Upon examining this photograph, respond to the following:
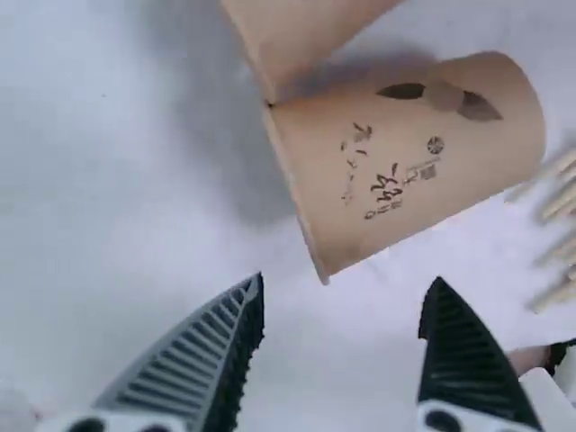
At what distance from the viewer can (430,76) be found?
13.9cm

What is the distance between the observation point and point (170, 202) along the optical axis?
8.12 inches

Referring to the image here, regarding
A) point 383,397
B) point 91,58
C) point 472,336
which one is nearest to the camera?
point 472,336

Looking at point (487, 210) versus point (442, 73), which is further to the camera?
point (487, 210)

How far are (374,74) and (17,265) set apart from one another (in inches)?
8.28

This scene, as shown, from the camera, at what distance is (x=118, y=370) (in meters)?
0.25

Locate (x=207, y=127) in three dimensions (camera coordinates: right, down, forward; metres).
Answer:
(-0.039, -0.043, 0.192)

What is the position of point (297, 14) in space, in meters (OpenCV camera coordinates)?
(0.002, -0.058, 0.118)

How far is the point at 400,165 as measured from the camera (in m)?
0.13

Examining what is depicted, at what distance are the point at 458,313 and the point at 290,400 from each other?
181 millimetres

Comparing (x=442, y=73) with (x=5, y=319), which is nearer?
(x=442, y=73)

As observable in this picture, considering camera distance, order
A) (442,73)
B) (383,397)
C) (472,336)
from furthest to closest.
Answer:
(383,397)
(442,73)
(472,336)

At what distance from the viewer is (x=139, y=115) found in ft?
0.63

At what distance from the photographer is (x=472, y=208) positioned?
7.98 inches

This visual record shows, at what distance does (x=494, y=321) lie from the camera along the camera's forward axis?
228 mm

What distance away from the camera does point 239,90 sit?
18.6 centimetres

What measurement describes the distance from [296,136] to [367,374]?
174 millimetres

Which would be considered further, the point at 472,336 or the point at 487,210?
the point at 487,210

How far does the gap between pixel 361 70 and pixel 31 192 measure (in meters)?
0.17

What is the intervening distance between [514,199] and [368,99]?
0.365 ft

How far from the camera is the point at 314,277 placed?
220 mm

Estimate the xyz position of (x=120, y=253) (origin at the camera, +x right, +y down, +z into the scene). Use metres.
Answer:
(-0.090, 0.019, 0.217)

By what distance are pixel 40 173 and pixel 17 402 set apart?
0.538 feet
